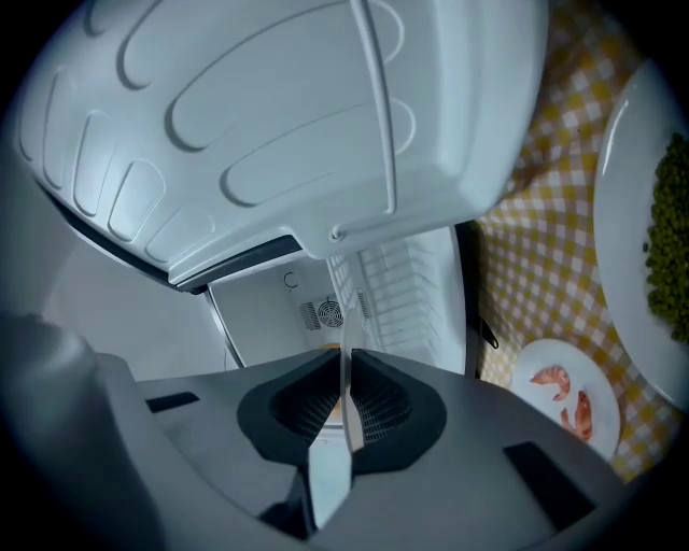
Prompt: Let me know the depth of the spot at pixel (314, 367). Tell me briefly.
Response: About 7.7 centimetres.

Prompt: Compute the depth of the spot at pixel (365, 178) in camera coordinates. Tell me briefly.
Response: Looks like 11.0 centimetres.

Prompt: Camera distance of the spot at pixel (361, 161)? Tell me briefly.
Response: 10.0 centimetres, roughly.

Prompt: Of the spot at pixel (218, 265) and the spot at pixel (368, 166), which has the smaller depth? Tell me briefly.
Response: The spot at pixel (368, 166).

